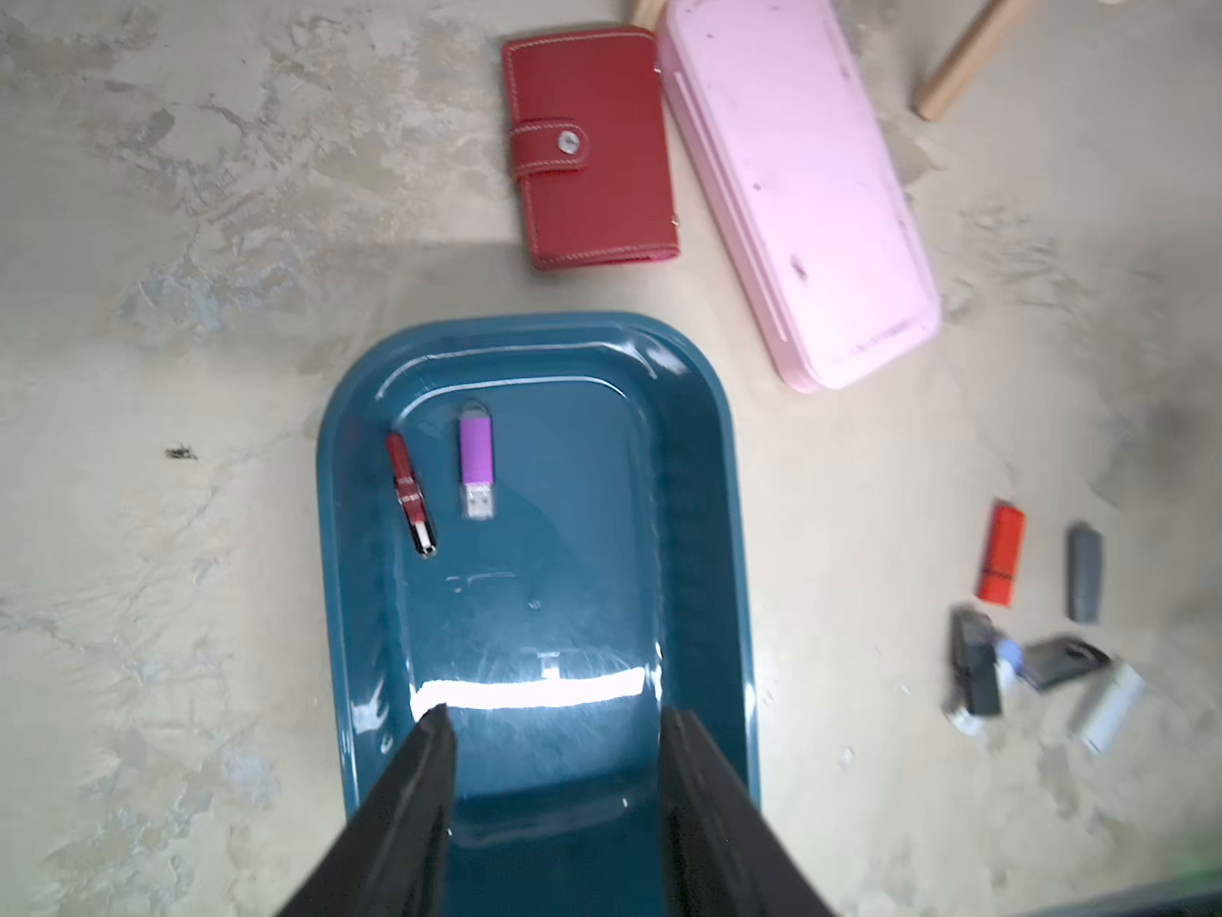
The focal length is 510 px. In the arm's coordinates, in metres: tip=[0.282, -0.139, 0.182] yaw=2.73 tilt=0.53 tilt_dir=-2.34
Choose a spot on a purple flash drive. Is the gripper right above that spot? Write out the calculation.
Purple flash drive: at (476, 449)
Spot straight below the gripper: (499, 565)
Gap right in the image ≈ -0.012 m
Gap up in the image ≈ 0.053 m
Image right, in the arm's axes = (cos(yaw), sin(yaw)) = (cos(2.73), sin(2.73)) = (-0.916, 0.400)
Image up, in the arm's axes = (-sin(yaw), cos(yaw)) = (-0.400, -0.916)
Move = gap right × image right + gap up × image up = -0.012 × (-0.916, 0.400) + 0.053 × (-0.400, -0.916) = (-0.010, -0.053) m
New position = tip + move = (0.282, -0.139) + (-0.010, -0.053) = (0.272, -0.192) m
Distance to move = √((-0.010)² + (-0.053)²) = 0.054 m
Lined up (within 0.02 m)? 0.054 ≥ 0.02, so no
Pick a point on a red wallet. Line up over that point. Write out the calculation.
Red wallet: at (593, 144)
Spot straight below the gripper: (499, 565)
Gap right in the image ≈ 0.041 m
Gap up in the image ≈ 0.188 m
Image right, in the arm's axes = (cos(yaw), sin(yaw)) = (cos(2.73), sin(2.73)) = (-0.916, 0.400)
Image up, in the arm's axes = (-sin(yaw), cos(yaw)) = (-0.400, -0.916)
Move = gap right × image right + gap up × image up = 0.041 × (-0.916, 0.400) + 0.188 × (-0.400, -0.916) = (-0.113, -0.156) m
New position = tip + move = (0.282, -0.139) + (-0.113, -0.156) = (0.169, -0.295) m
Distance to move = √((-0.113)² + (-0.156)²) = 0.193 m
Lined up to begin with (within 0.02 m)? 0.193 ≥ 0.02, so no
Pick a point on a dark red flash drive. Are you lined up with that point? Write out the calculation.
Dark red flash drive: at (409, 491)
Spot straight below the gripper: (499, 565)
Gap right in the image ≈ -0.043 m
Gap up in the image ≈ 0.035 m
Image right, in the arm's axes = (cos(yaw), sin(yaw)) = (cos(2.73), sin(2.73)) = (-0.916, 0.400)
Image up, in the arm's axes = (-sin(yaw), cos(yaw)) = (-0.400, -0.916)
Move = gap right × image right + gap up × image up = -0.043 × (-0.916, 0.400) + 0.035 × (-0.400, -0.916) = (0.025, -0.049) m
New position = tip + move = (0.282, -0.139) + (0.025, -0.049) = (0.307, -0.188) m
Distance to move = √(0.025² + (-0.049)²) = 0.055 m
Lined up (within 0.02 m)? 0.055 ≥ 0.02, so no
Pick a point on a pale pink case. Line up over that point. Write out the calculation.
Pale pink case: at (795, 182)
Spot straight below the gripper: (499, 565)
Gap right in the image ≈ 0.137 m
Gap up in the image ≈ 0.172 m
Image right, in the arm's axes = (cos(yaw), sin(yaw)) = (cos(2.73), sin(2.73)) = (-0.916, 0.400)
Image up, in the arm's axes = (-sin(yaw), cos(yaw)) = (-0.400, -0.916)
Move = gap right × image right + gap up × image up = 0.137 × (-0.916, 0.400) + 0.172 × (-0.400, -0.916) = (-0.194, -0.103) m
New position = tip + move = (0.282, -0.139) + (-0.194, -0.103) = (0.088, -0.242) m
Distance to move = √((-0.194)² + (-0.103)²) = 0.220 m
Lined up to begin with (within 0.02 m)? 0.220 ≥ 0.02, so no
